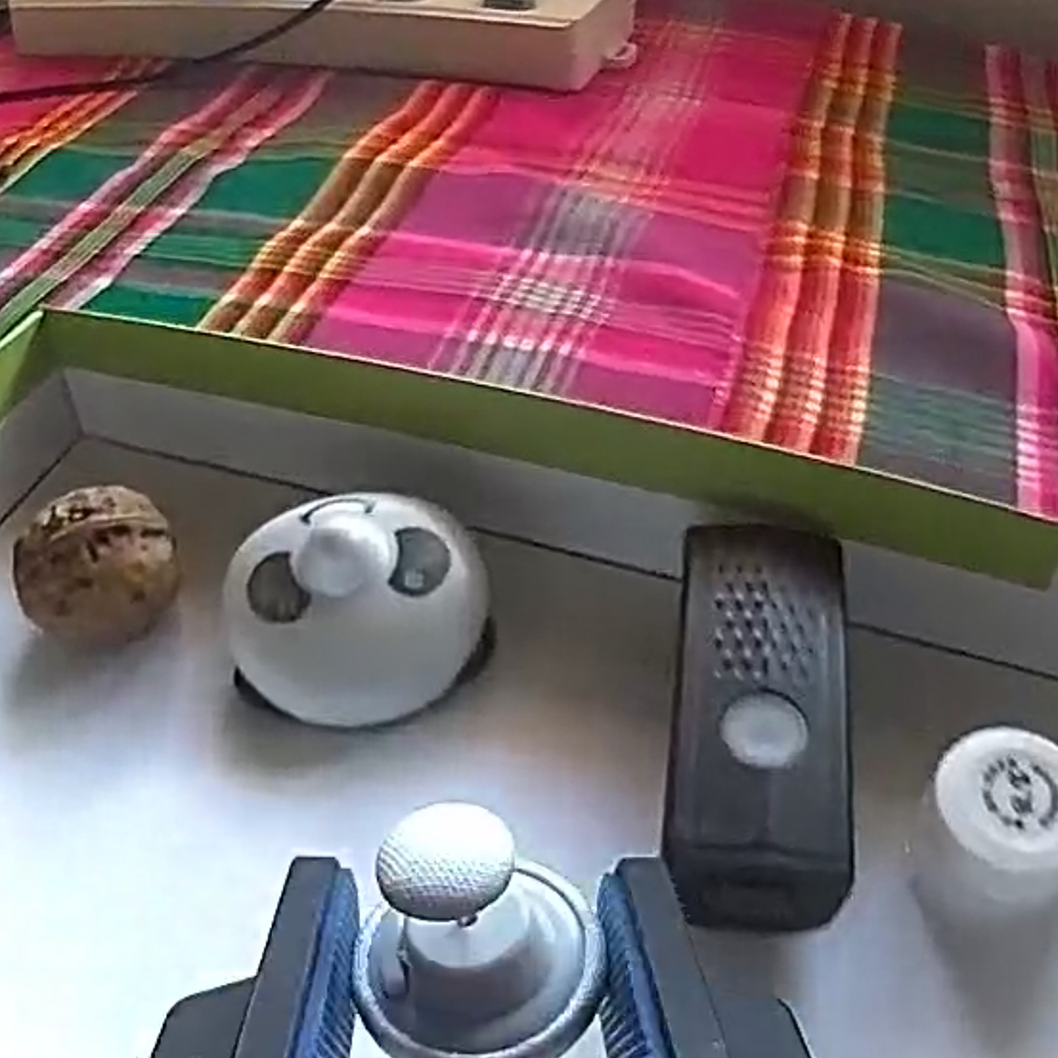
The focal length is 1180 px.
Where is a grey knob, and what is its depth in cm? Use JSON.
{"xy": [446, 856], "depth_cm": 10.0}
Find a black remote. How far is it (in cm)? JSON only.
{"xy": [754, 779], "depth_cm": 15.8}
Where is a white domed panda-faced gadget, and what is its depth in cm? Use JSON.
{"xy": [360, 605], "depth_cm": 19.0}
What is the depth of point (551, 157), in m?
0.334
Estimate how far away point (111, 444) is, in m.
0.249
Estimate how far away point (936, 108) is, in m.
0.368
